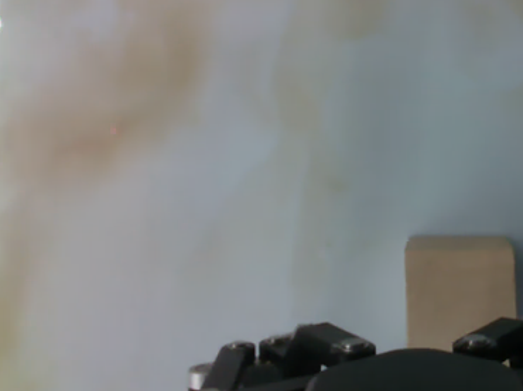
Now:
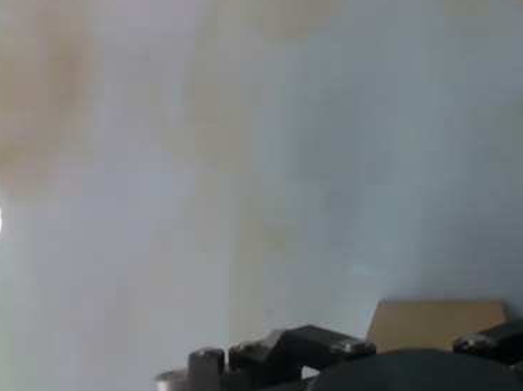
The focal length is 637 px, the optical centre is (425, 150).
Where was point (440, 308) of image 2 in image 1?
[460, 238]
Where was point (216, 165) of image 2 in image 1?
[294, 131]
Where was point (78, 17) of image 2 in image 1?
[198, 20]
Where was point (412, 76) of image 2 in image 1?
[441, 69]
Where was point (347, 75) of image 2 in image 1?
[393, 67]
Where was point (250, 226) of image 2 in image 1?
[317, 178]
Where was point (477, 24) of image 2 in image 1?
[490, 32]
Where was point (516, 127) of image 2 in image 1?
[518, 107]
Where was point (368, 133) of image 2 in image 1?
[408, 109]
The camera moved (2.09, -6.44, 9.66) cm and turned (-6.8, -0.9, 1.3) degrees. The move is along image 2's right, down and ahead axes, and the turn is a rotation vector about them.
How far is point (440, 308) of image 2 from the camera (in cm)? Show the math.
Match in image 1: (460, 238)
Lens distortion: small
Without the rotation = (460, 238) rotated by (6.8, 0.9, -1.3) degrees = (471, 161)
Parallax in y = 161 - 308 = -147 px
Pixels from centre = 161 - 150 = 11 px
Depth = (focal length * move down - pixels from centre * move ahead) / parallax = (637 * (-6.44) - 11 * 9.66) / (-147) = (-4102.28 - 106.26) / (-147) = -4208.54 / (-147) = 28.6 cm
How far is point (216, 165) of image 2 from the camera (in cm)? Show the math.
Match in image 1: (294, 131)
Lens distortion: small
Without the rotation = (294, 131) rotated by (6.8, 0.9, -1.3) degrees = (302, 58)
Parallax in y = 58 - 165 = -107 px
Pixels from centre = 58 - 150 = -92 px
Depth = (focal length * move down - pixels from centre * move ahead) / parallax = (637 * (-6.44) - (-92) * 9.66) / (-107) = (-4102.28 - (-888.72)) / (-107) = -3213.56 / (-107) = 30.0 cm
